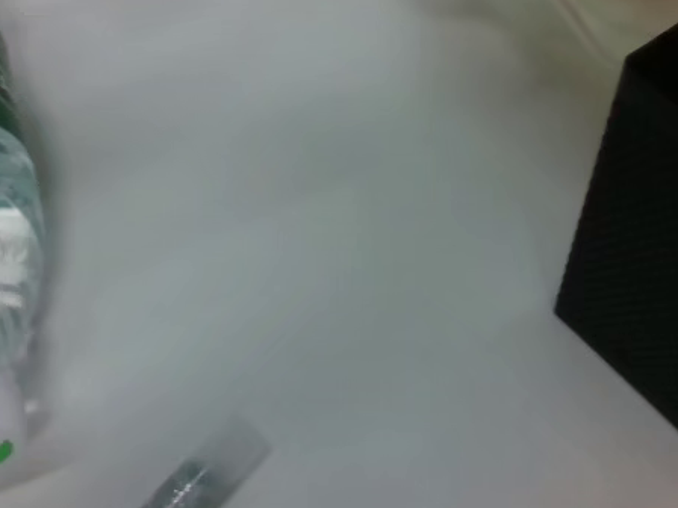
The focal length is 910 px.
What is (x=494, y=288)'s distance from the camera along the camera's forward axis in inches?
11.27

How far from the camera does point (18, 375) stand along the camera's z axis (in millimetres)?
268

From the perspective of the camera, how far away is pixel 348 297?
0.947 ft

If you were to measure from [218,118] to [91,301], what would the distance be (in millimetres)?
83

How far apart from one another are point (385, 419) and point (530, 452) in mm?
42

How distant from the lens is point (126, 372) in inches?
11.07

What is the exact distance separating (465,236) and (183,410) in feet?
0.344

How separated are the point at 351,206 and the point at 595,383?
97mm

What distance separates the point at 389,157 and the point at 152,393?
0.113m

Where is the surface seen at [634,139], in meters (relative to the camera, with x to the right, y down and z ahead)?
(0.062, -0.024, 0.196)

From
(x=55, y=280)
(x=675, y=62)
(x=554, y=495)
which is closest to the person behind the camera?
(x=675, y=62)

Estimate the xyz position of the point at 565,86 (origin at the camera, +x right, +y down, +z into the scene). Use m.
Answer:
(0.080, -0.059, 0.326)

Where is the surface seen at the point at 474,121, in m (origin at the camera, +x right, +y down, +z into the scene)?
(0.047, -0.046, 0.322)

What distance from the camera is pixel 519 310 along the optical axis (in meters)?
0.281

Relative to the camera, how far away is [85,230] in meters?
0.311

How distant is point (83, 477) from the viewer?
265 mm

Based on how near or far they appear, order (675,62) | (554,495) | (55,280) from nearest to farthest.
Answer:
1. (675,62)
2. (554,495)
3. (55,280)

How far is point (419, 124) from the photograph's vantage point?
32.3 cm

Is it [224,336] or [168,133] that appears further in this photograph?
[168,133]

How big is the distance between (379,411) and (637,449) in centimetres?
7.2

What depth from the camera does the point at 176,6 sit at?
0.364m

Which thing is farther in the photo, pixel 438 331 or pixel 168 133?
pixel 168 133

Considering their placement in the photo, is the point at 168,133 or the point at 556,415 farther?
the point at 168,133
